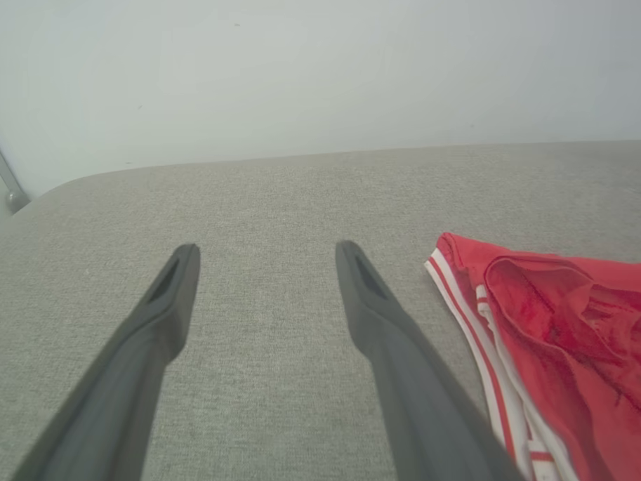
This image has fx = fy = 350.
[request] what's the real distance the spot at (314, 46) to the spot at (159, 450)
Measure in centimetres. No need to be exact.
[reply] 59
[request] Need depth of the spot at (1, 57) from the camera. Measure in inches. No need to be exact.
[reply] 21
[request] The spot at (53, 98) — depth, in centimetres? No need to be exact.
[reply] 59
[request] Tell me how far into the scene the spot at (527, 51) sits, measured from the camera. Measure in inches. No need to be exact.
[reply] 23
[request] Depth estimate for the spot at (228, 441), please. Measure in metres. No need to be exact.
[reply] 0.18
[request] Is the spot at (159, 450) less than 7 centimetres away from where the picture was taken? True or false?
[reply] False.
